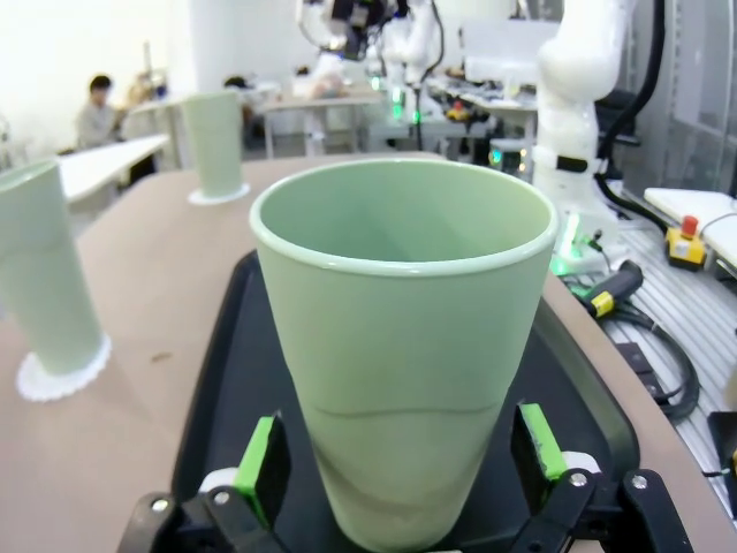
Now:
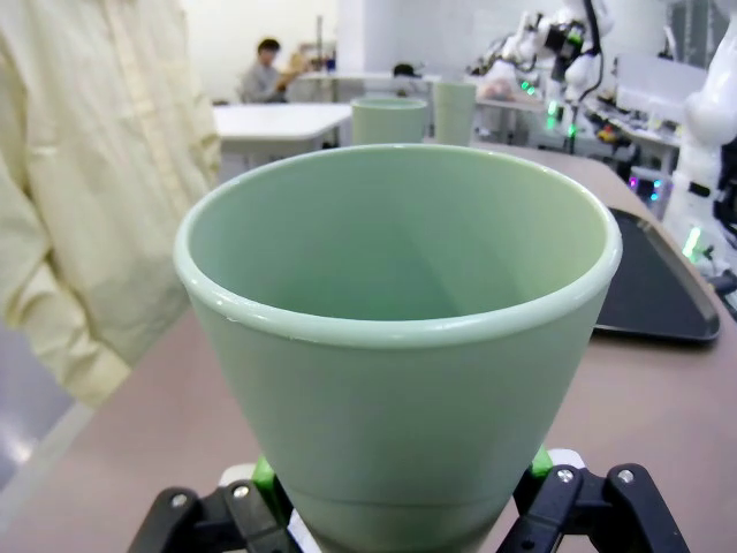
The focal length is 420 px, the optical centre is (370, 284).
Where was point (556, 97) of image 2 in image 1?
[399, 82]
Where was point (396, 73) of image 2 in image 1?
[227, 87]
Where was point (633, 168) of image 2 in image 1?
[495, 142]
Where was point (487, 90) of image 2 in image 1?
[316, 89]
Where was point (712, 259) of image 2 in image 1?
[602, 249]
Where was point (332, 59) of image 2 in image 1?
[162, 85]
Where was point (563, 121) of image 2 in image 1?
[407, 107]
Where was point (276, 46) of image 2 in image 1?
[108, 82]
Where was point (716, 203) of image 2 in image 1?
[598, 176]
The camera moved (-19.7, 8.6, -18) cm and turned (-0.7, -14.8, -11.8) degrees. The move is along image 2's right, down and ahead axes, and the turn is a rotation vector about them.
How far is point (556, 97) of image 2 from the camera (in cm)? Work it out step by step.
In image 1: (399, 82)
Lens distortion: too large to triangulate
Depth: about 220.5 cm
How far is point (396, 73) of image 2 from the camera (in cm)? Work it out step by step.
In image 1: (227, 87)
Lens distortion: too large to triangulate
Depth: about 276.5 cm
